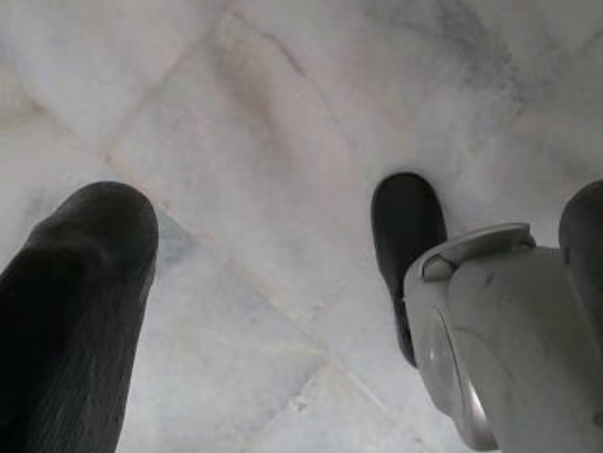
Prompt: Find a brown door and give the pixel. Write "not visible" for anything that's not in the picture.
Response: not visible

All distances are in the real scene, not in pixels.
Prompt: Measure how far pixel <255, 209> and pixel <331, 229> are from each other.
Response: roughly 7.7cm

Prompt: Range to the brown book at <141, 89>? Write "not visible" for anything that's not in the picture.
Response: not visible

Prompt: Would you say pixel <199, 408> sits under 30cm away from the camera?
Response: nope

Prompt: Give the pixel coordinates of the white marble floor. Write "not visible" for anything that's not in the picture.
Response: <280, 41>

